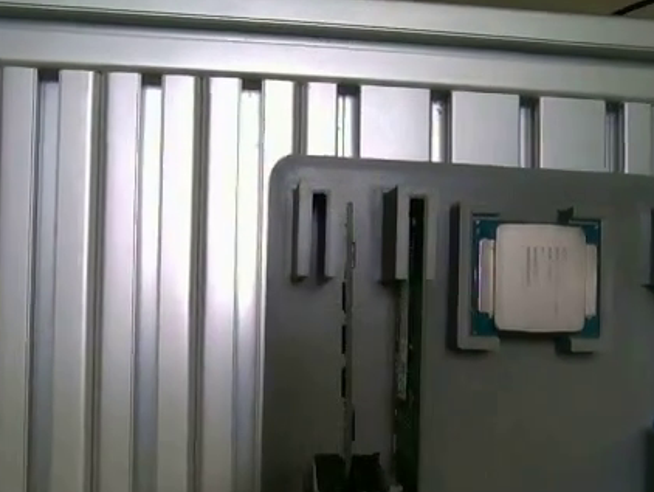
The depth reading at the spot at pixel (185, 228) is 9.6 inches.
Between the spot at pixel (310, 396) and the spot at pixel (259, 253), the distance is 2.4 inches.
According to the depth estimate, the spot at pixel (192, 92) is 9.9 inches from the camera.
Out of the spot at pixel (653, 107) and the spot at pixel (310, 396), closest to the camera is the spot at pixel (310, 396).
